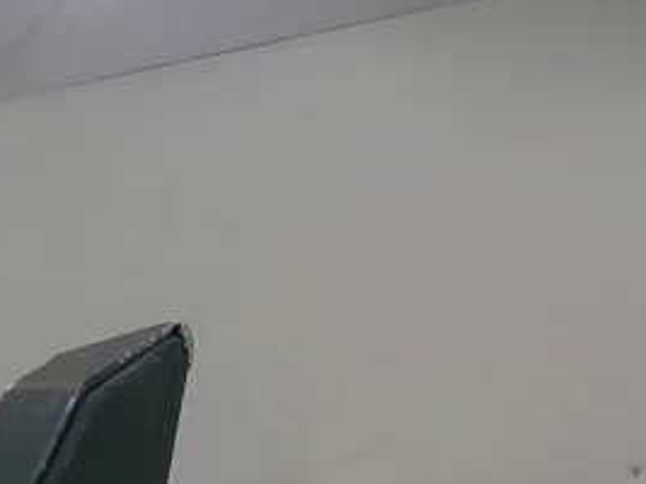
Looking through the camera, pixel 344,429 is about 159 millimeters away.
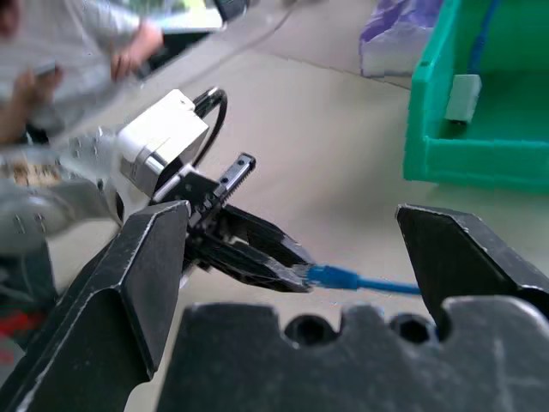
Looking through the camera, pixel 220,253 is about 183 millimeters away.
